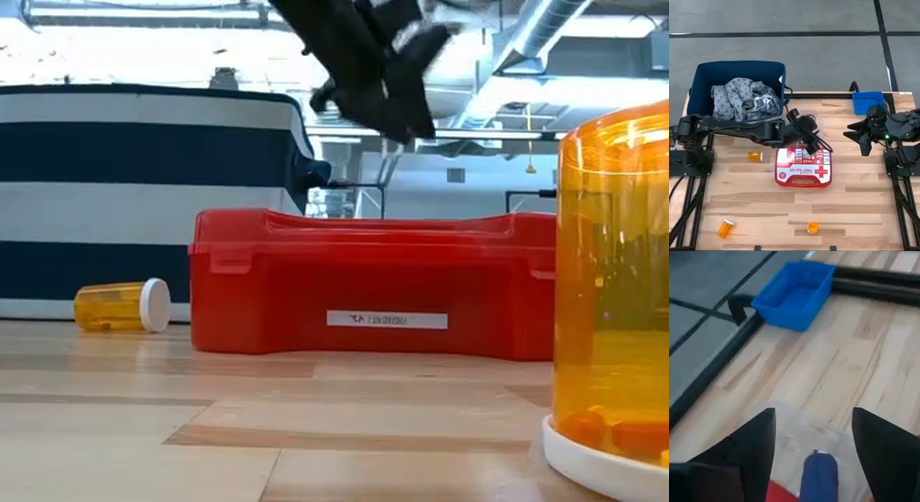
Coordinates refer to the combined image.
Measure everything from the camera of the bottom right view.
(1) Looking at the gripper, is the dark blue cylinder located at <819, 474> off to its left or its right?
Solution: The dark blue cylinder located at <819, 474>? right.
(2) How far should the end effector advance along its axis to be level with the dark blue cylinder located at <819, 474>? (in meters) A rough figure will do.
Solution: Looks like 0.08 meters.
